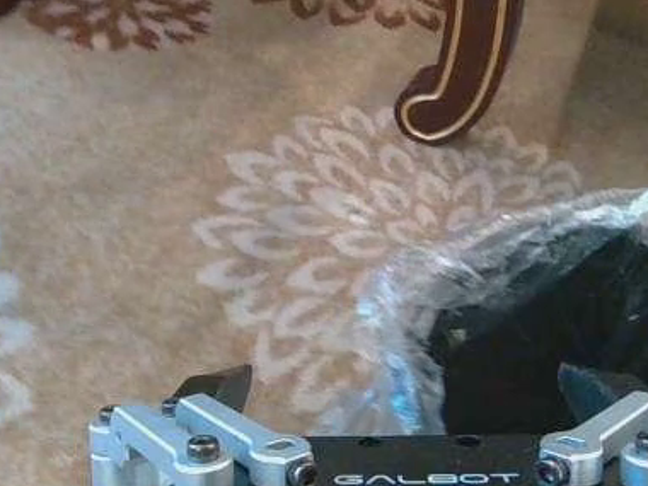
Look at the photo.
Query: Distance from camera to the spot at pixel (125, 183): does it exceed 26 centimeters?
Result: yes
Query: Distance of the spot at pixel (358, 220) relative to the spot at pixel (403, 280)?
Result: 40.8 centimeters
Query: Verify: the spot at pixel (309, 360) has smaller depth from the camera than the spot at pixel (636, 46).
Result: yes
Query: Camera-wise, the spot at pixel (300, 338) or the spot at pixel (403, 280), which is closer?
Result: the spot at pixel (403, 280)
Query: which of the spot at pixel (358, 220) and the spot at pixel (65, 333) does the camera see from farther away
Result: the spot at pixel (358, 220)
